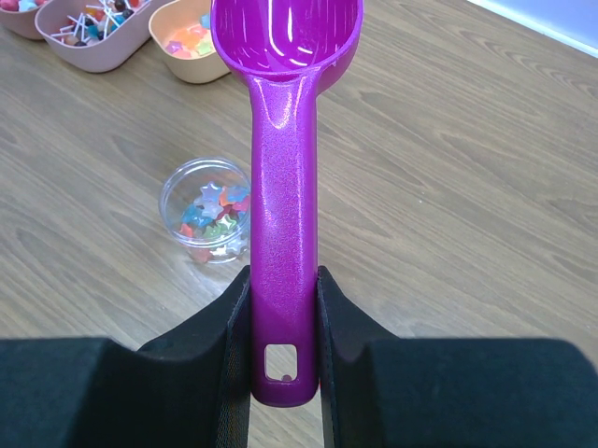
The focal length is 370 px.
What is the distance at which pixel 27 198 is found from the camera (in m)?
0.379

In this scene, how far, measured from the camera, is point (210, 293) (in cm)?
34.5

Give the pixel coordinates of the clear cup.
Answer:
(173, 202)

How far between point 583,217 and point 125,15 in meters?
0.594

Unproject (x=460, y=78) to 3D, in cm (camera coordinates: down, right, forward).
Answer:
(-18.5, 19.9, 45.7)

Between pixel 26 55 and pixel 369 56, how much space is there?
0.434 m

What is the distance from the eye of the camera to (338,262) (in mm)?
360

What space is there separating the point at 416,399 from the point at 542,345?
0.013 metres

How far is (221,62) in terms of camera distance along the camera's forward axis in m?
0.420

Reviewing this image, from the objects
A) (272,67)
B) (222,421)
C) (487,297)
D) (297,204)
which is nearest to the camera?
(222,421)

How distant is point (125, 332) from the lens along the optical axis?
0.329 m

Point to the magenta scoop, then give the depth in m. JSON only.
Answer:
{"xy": [283, 176], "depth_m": 0.121}

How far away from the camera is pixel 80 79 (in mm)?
443

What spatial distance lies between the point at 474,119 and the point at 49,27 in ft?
1.719

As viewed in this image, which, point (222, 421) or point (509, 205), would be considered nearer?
point (222, 421)

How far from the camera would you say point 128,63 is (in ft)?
1.495

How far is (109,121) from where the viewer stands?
420mm

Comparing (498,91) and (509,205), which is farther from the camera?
(498,91)

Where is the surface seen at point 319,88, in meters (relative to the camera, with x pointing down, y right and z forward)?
(-0.050, 0.006, 0.133)
